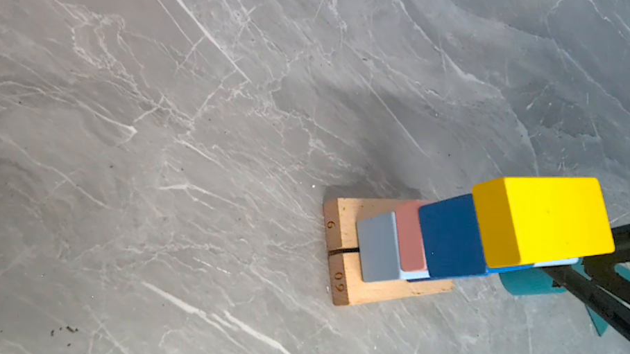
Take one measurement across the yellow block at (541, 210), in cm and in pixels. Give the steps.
True size ≈ 3.0 cm
Edge pixels: (537, 178), (549, 261)
Apparent size = √((549 - 537)² + (261 - 178)²) = 84 px
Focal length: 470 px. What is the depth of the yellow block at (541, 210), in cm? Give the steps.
Distance from the camera = focal length × true size / apparent size = 470 × 3.0 / 84 = 16.8 cm
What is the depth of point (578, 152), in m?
0.384
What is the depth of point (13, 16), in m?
0.207
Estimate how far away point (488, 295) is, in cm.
30.0
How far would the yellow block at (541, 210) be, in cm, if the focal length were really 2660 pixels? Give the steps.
Distance from the camera = focal length × true size / apparent size = 2660 × 3.0 / 84 = 95.0 cm
